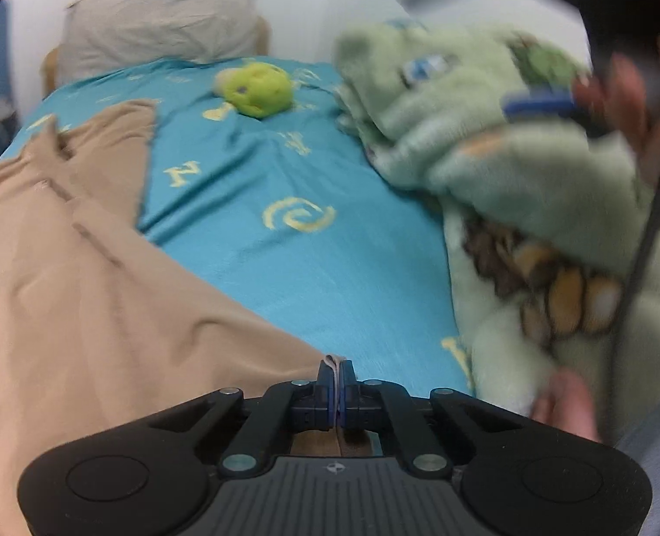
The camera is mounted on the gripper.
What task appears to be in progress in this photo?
A piece of clothing appears to be being handled on a bed, possibly in order to fold or straighten it.
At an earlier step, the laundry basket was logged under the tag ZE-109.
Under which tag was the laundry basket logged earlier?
The laundry basket was logged under the tag ZE-109.
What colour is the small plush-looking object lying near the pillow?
The small plush-looking object is mainly yellow-green.
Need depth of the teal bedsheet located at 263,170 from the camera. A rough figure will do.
13 in
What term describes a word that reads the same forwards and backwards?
Such a word is called a palindrome.
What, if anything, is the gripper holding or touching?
The gripper is pinching the edge of a piece of tan fabric.
